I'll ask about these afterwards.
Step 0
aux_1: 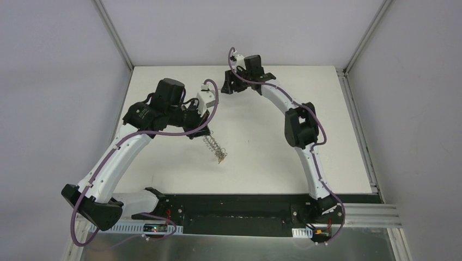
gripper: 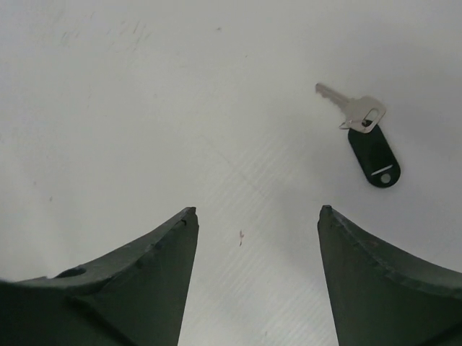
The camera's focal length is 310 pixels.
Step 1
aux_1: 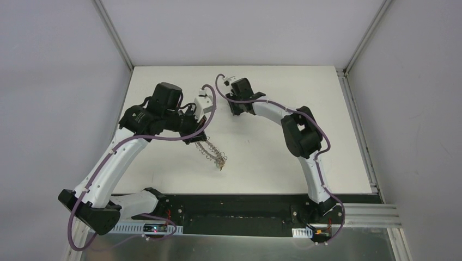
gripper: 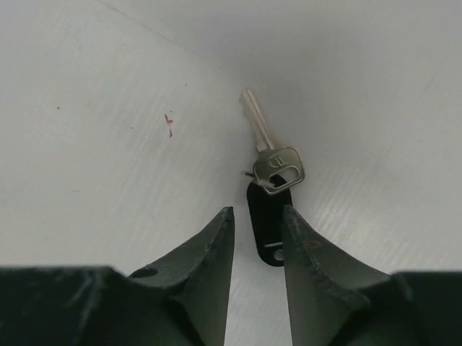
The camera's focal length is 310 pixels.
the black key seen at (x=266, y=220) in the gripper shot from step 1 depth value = 154 millimetres
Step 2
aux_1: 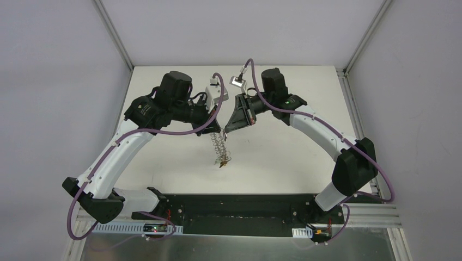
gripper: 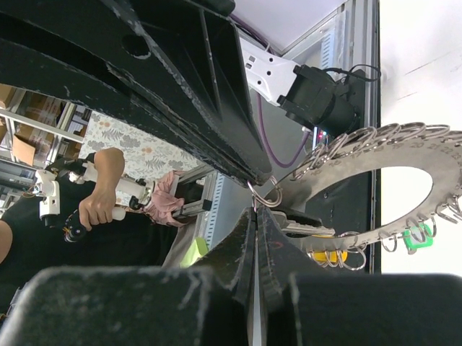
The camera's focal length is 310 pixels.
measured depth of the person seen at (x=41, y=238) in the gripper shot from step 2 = 1038 millimetres
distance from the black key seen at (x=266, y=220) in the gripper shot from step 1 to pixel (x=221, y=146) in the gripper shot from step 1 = 43 millimetres
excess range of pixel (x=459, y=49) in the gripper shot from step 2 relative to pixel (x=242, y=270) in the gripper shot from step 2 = 316 millimetres
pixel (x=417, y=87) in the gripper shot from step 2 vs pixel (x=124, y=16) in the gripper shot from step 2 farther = pixel (x=417, y=87) in the gripper shot from step 2
